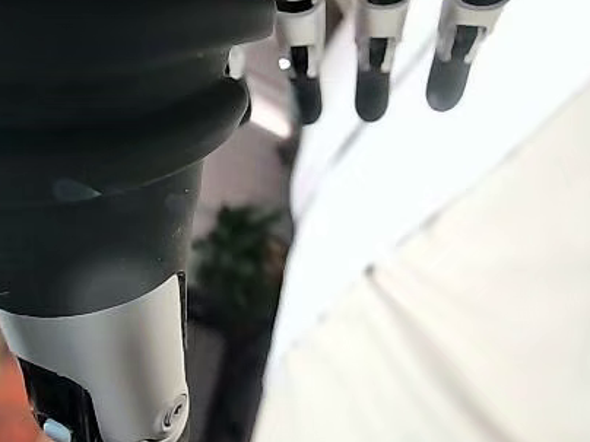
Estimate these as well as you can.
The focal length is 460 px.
Q1. I want to know how far the surface at (397, 222) is from the camera. [centimetres] Roughly is fine. Return JSON.
A1. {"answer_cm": 62}

Q2. Need depth of the surface at (390, 12) from the camera. [centimetres] Roughly is fine. Return JSON.
A2. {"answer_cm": 13}

Q3. Tell me the distance between the surface at (466, 219) and the surface at (332, 302). [centimetres] Roughly is fine. Return JSON.
A3. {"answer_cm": 27}

Q4. I'd like to know which is nearer the camera: the surface at (453, 314) or the surface at (72, 16). Return JSON.
A4. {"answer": "surface at (72, 16)"}

Q5. Would you say the surface at (332, 302) or the surface at (466, 219) is farther from the camera? Return JSON.
A5. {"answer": "surface at (332, 302)"}

